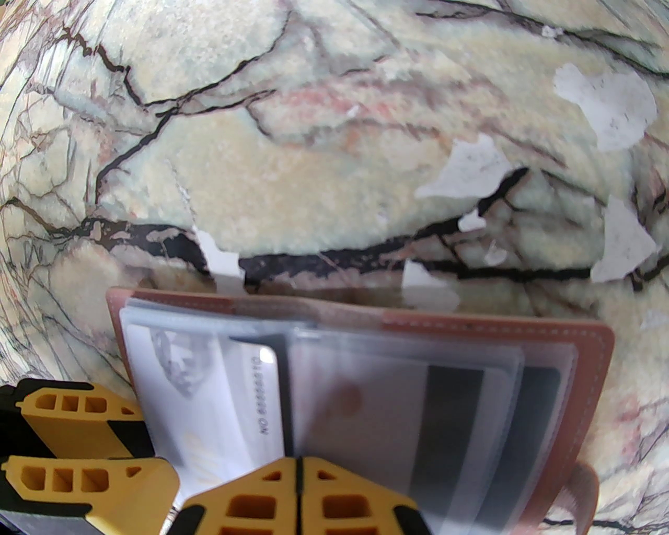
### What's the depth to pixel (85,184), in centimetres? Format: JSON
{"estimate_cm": 13.7}

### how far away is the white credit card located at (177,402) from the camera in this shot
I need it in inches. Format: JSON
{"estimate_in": 4.3}

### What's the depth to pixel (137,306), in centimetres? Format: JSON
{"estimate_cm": 11.2}

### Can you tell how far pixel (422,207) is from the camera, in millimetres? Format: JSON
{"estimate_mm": 83}

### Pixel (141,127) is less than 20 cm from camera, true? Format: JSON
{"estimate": true}

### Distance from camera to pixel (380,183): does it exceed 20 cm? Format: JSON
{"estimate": false}

